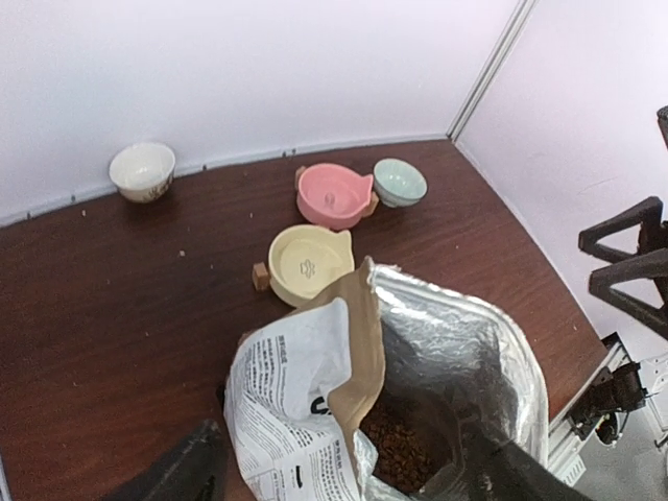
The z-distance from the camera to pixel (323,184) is 62.9cm.
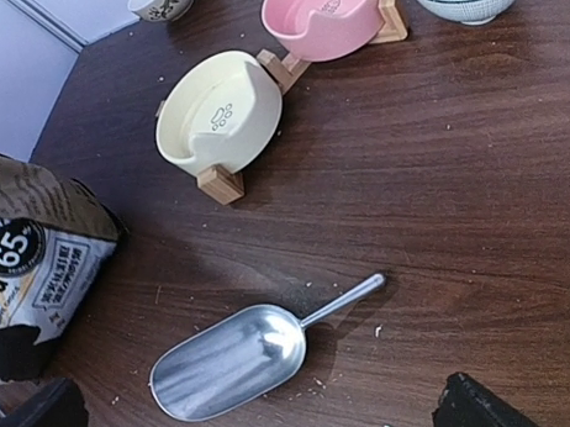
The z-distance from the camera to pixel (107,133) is 56.6cm.
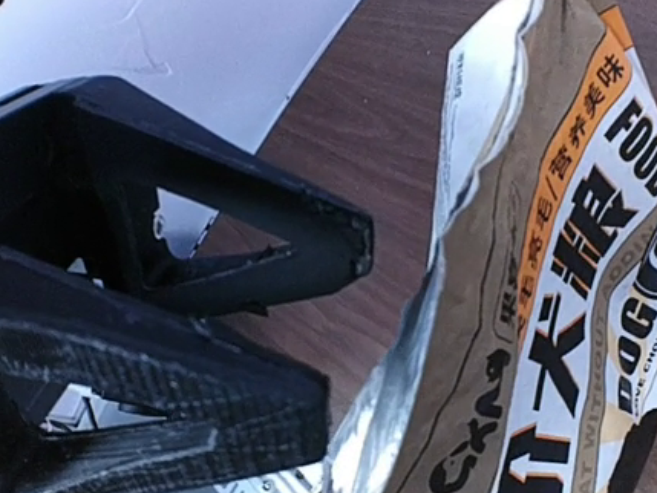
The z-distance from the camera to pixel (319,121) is 57.9cm.
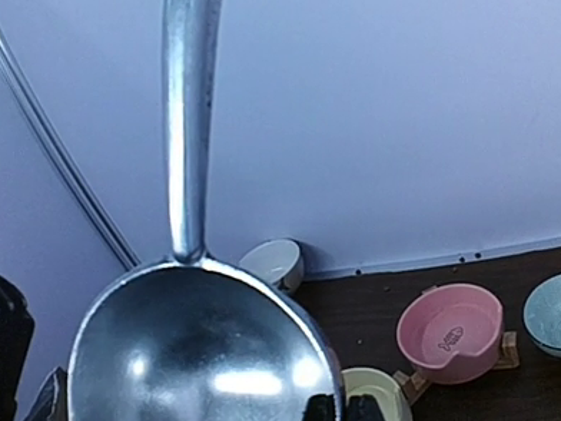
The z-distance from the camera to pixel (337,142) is 67.2cm.
